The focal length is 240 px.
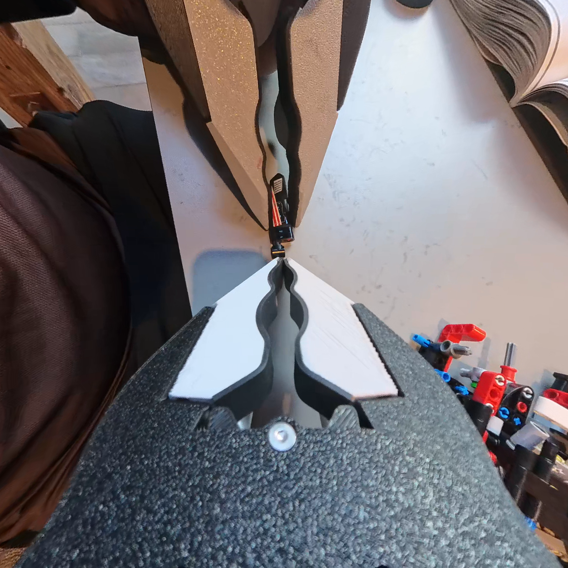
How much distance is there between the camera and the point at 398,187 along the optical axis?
6.86 inches

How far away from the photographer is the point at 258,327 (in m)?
0.09

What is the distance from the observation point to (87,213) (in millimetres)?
211

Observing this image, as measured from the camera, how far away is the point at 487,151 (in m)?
0.19

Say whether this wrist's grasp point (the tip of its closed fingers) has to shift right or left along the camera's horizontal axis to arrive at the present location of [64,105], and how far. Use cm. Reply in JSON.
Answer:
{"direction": "left", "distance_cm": 64.3}

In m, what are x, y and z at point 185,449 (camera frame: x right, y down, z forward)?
(-0.020, 0.034, 0.049)

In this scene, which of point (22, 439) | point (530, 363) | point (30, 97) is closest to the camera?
point (22, 439)

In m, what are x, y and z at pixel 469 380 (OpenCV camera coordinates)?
(0.118, 0.062, 0.152)

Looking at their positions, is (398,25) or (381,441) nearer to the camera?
(381,441)

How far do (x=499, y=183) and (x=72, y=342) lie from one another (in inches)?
12.99

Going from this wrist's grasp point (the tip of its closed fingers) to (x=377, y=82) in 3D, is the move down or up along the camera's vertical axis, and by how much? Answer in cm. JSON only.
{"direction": "up", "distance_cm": 14.7}

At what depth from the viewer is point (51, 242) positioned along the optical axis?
163 millimetres

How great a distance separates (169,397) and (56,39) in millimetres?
1560

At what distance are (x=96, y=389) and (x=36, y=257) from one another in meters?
0.10

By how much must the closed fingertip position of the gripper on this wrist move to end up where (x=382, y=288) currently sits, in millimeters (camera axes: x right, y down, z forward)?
(66, 17, 6)

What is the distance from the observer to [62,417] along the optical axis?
0.519 feet

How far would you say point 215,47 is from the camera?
0.320ft

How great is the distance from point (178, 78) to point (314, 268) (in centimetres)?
16.9

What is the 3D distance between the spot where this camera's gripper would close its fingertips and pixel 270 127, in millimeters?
102

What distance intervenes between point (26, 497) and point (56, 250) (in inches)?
7.05

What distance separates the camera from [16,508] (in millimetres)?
172

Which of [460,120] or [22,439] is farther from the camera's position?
[460,120]

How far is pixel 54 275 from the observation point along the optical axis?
15.7cm

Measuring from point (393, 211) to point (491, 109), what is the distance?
0.13 meters

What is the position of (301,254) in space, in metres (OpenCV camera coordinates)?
(0.012, -0.019, 0.158)

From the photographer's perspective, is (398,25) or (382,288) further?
(398,25)

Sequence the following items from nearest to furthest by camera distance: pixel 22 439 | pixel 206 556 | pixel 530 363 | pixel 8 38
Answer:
pixel 206 556 < pixel 22 439 < pixel 530 363 < pixel 8 38
